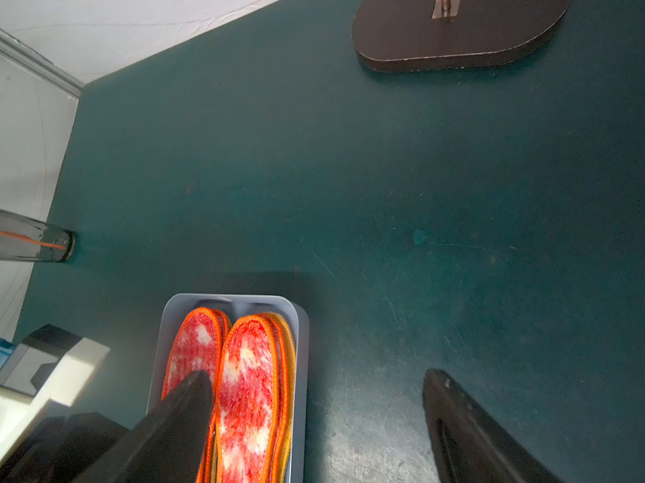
Q1. Give me the range from the camera to the surface at (7, 334). Use meters.
A1. 0.529 m, roughly.

Q2. For the surface at (461, 246) and the surface at (192, 458), which is farther from the camera?
A2. The surface at (461, 246), it's more distant.

Q3. I'm checking: the surface at (327, 62) further than 0.48 m from the camera? Answer yes or no.
A3. No.

